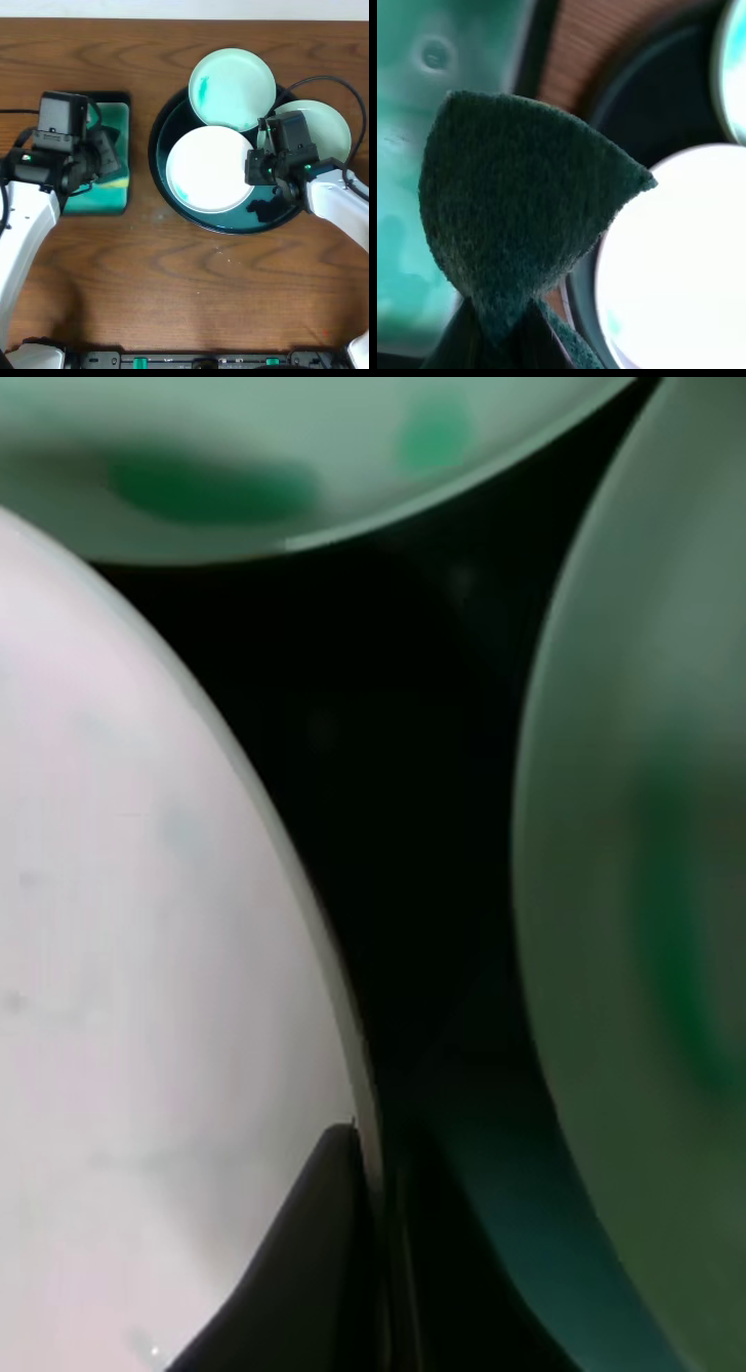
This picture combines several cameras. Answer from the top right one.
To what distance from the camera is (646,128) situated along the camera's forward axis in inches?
11.27

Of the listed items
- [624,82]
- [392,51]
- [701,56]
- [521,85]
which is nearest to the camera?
[392,51]

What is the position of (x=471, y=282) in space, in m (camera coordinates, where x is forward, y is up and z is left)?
(0.085, -0.022, 0.021)

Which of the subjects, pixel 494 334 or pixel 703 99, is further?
pixel 703 99

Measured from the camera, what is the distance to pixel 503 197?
0.288ft

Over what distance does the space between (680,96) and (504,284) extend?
0.253 metres

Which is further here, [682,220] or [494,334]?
[682,220]

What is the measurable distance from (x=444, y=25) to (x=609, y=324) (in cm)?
22.6

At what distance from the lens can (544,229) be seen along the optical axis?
0.089 meters

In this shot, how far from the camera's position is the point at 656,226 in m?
0.287

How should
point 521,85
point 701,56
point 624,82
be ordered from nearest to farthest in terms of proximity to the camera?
point 521,85 < point 624,82 < point 701,56

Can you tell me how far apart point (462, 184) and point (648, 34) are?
24.3 cm

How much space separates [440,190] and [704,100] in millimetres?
266

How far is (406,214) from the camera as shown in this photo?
212 mm

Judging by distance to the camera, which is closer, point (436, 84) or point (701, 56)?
point (436, 84)

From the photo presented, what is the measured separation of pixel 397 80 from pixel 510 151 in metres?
0.158

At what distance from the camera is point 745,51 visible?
0.304 metres

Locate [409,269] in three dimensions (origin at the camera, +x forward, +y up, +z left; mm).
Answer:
(213, -51, 91)

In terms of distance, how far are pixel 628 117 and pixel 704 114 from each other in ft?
0.224

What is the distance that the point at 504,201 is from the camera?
8.8cm

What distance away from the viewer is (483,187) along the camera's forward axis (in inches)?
3.45

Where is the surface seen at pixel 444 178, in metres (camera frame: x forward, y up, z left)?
(0.090, 0.001, 0.029)

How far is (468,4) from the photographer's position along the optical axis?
230 mm
